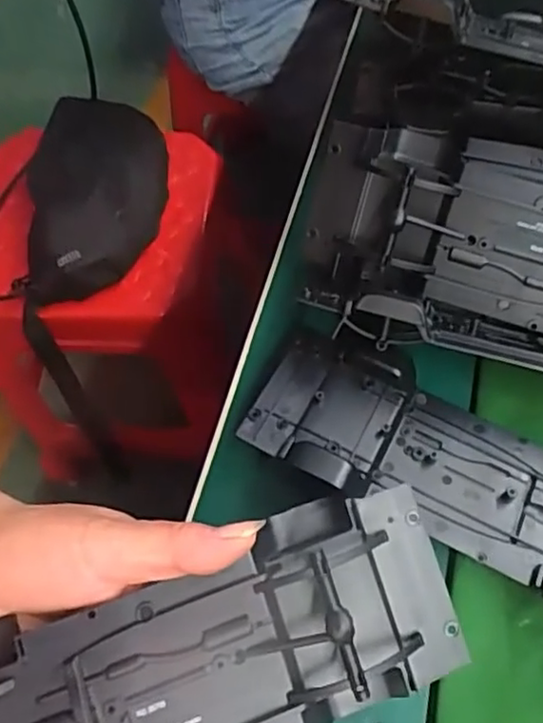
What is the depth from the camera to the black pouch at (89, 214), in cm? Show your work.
Opposite edges: (78, 97), (78, 301)
True size parallel to the image plane ≈ 23.0 cm
Size in pixels = 301 - 97 = 204 px
Focal length ≈ 650 px
Depth = focal length * true size / size in pixels = 650 * 23.0 / 204 = 73.3 cm
